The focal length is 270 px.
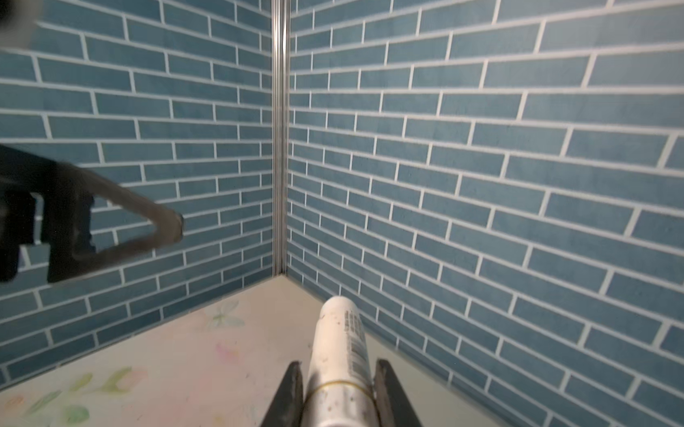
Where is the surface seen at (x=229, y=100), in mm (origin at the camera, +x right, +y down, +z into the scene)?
(-275, -256, 665)

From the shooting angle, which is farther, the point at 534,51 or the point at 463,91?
the point at 463,91

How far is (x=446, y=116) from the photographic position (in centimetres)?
48.5

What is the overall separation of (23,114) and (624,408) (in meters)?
0.984

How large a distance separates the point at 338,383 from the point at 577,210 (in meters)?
0.449

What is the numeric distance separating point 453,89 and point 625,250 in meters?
0.317

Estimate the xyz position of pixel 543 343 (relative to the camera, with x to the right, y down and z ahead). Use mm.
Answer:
(319, 193, 439)

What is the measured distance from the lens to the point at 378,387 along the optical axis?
84mm

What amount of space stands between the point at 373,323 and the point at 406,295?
136 mm

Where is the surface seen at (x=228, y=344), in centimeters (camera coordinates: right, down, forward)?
(-24.3, 26.2, 57.4)

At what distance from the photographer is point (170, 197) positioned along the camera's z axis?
0.616 meters

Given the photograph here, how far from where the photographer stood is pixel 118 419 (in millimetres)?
415

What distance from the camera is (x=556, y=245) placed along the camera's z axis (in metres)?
0.407

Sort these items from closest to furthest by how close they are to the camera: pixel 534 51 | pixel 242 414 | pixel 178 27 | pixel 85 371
pixel 534 51 < pixel 242 414 < pixel 85 371 < pixel 178 27

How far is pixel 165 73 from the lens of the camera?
0.555 metres

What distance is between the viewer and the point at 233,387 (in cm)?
48.6

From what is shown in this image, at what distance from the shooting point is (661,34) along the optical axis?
315mm

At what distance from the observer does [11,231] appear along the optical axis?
0.469 ft

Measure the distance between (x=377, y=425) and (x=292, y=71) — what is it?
2.582 feet

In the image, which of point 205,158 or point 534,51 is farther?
point 205,158

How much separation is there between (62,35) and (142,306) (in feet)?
1.664

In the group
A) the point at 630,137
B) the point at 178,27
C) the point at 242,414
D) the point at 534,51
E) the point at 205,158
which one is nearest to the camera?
the point at 630,137

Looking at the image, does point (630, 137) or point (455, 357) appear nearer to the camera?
point (630, 137)
